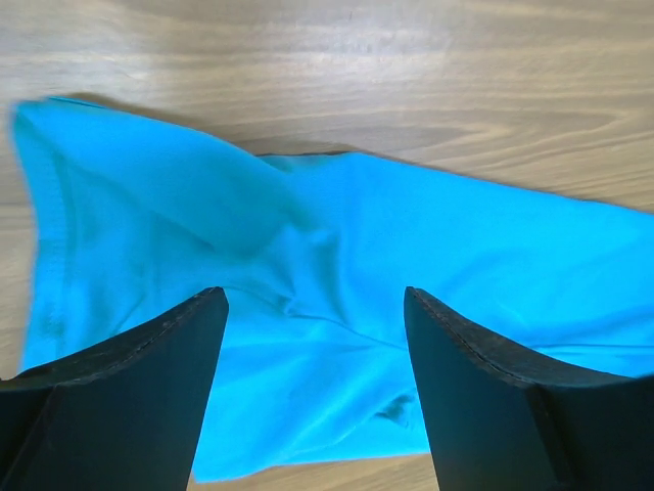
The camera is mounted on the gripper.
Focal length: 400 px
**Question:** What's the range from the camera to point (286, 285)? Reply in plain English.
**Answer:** Looking through the camera, point (286, 285) is about 21.3 centimeters away.

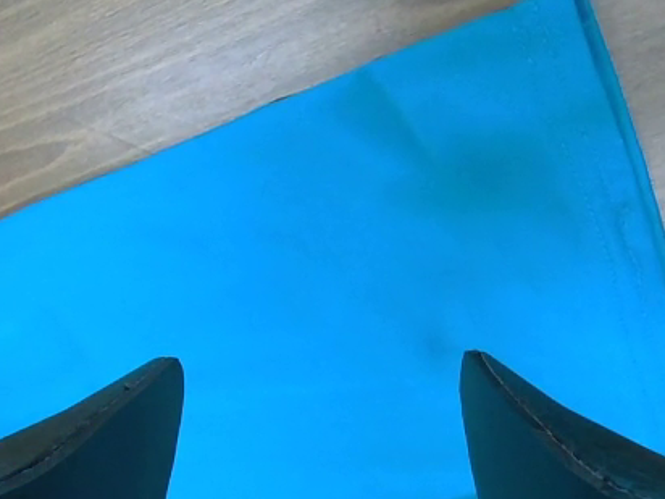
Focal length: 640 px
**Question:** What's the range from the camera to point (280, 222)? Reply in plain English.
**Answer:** Looking through the camera, point (280, 222) is about 24.9 centimeters away.

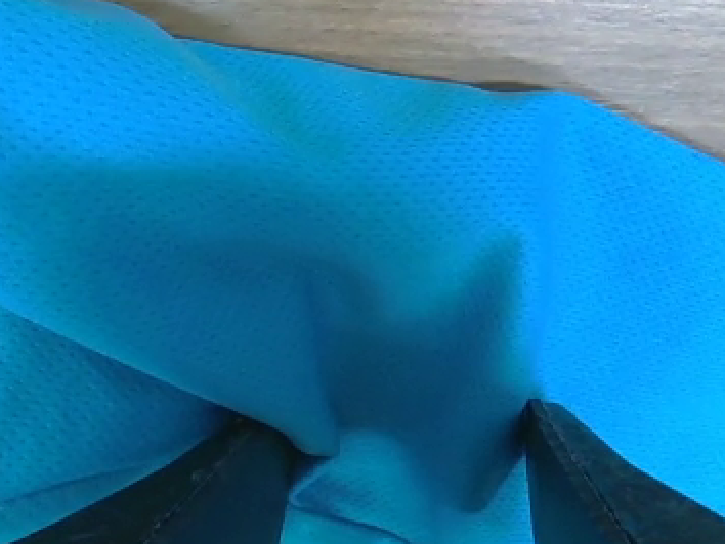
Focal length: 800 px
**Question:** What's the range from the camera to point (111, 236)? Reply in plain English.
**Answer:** Looking through the camera, point (111, 236) is about 12.4 centimeters away.

